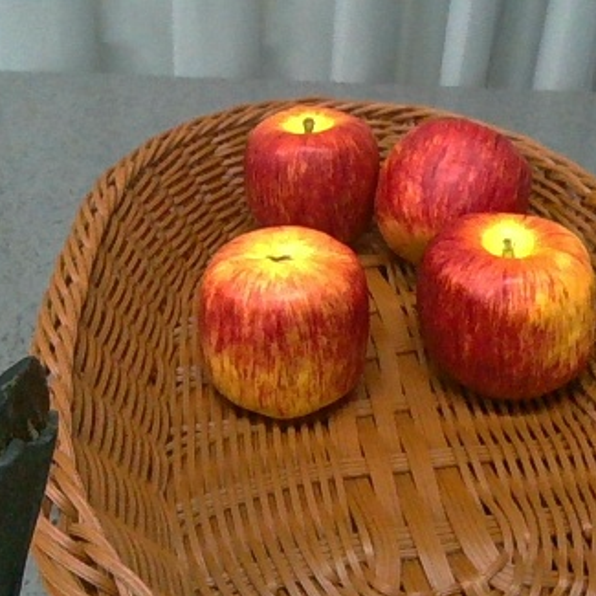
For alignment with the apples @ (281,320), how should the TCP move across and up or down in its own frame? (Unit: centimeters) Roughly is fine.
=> left: 1 cm and down: 9 cm
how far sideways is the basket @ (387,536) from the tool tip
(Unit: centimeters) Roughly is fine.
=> right: 3 cm
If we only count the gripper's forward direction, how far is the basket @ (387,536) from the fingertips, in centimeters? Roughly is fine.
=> 8 cm
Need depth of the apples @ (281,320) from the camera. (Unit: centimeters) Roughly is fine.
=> 25 cm
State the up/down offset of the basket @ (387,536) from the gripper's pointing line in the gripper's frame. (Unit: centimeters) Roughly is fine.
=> down: 14 cm
